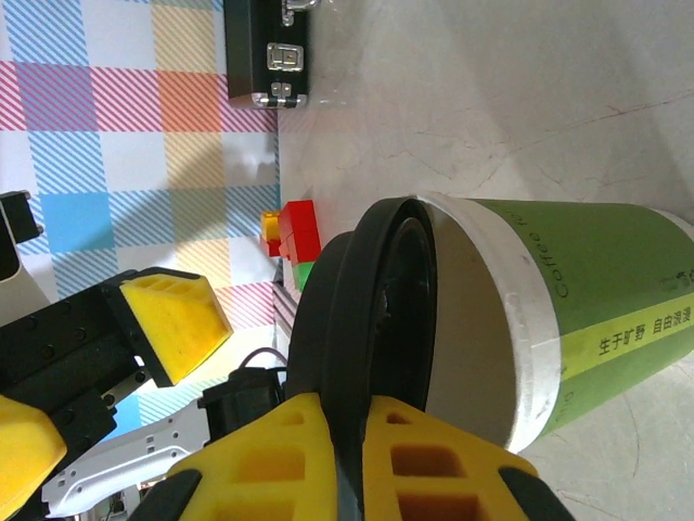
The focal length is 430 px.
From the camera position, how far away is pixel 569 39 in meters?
0.19

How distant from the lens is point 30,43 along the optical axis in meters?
0.56

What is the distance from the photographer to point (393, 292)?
14.7cm

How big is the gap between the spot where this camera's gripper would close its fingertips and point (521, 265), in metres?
0.05

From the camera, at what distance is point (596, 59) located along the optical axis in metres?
0.18

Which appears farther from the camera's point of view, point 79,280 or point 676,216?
point 79,280

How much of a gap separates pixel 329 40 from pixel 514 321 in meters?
0.42

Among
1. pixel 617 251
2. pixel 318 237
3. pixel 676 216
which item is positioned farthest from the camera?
pixel 318 237

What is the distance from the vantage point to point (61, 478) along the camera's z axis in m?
0.44

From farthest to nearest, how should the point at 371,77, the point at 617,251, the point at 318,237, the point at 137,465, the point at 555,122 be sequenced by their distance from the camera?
1. the point at 318,237
2. the point at 137,465
3. the point at 371,77
4. the point at 555,122
5. the point at 617,251

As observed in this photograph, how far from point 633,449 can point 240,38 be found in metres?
0.54

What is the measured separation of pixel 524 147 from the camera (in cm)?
22.2

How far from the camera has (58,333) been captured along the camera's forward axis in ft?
0.66

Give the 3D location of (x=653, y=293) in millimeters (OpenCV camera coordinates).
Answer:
(88, 9, 119)

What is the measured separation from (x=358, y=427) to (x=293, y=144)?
542 mm

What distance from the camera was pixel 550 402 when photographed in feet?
0.34

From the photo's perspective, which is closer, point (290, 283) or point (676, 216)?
point (676, 216)

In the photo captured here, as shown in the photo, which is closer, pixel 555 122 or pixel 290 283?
pixel 555 122

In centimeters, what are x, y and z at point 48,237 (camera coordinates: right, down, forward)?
(-43.3, -3.7, 62.3)

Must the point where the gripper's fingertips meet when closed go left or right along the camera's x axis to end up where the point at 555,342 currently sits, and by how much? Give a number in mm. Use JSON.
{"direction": "right", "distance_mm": 48}

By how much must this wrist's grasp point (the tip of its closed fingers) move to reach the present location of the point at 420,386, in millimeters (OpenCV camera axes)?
(26, 9, 57)

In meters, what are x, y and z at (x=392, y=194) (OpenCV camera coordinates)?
(0.041, -0.056, 0.353)

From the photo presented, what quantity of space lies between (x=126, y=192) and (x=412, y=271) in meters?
0.63

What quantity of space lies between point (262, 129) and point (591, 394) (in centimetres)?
67.9

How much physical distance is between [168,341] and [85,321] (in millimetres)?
44

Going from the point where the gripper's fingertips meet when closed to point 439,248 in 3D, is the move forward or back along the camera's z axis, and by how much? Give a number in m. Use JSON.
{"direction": "forward", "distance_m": 0.046}

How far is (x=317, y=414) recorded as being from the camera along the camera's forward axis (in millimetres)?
80
